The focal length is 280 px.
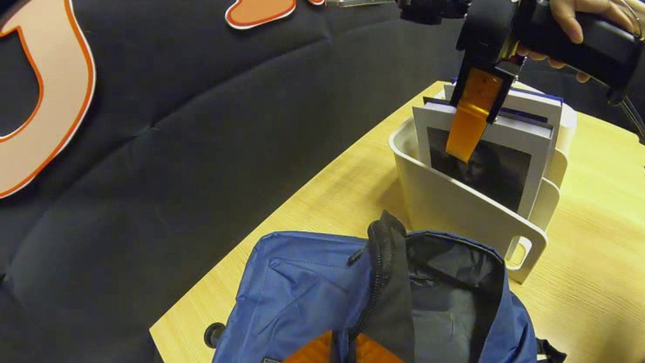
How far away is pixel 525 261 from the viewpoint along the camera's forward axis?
0.279 metres

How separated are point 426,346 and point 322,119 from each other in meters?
0.490

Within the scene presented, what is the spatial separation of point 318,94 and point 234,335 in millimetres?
477

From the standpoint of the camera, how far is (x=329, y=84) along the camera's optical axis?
1.712 ft

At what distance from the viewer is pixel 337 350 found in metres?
0.106

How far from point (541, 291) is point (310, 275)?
34.2cm

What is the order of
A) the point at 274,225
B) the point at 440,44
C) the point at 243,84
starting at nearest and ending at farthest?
the point at 243,84, the point at 274,225, the point at 440,44

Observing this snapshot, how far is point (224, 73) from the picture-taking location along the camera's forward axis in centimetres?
36.3

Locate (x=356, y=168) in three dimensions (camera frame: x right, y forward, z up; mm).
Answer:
(75, 623, 33)

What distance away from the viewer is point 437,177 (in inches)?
12.43

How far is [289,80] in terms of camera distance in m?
0.455

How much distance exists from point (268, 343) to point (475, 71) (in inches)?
15.02

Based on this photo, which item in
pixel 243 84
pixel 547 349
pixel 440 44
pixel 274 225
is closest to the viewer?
pixel 547 349

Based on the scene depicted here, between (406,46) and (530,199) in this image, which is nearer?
(530,199)

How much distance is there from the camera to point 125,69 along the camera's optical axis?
26.1 cm

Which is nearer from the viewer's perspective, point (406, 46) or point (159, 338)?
point (159, 338)

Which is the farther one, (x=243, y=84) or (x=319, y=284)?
(x=243, y=84)

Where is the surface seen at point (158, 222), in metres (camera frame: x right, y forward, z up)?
(-0.267, 0.392, -0.064)

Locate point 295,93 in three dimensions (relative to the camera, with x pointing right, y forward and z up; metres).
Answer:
(-0.048, 0.480, 0.181)

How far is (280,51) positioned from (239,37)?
83mm

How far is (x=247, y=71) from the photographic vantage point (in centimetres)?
38.8

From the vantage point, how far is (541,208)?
0.999 feet

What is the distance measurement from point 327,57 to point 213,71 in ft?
0.727
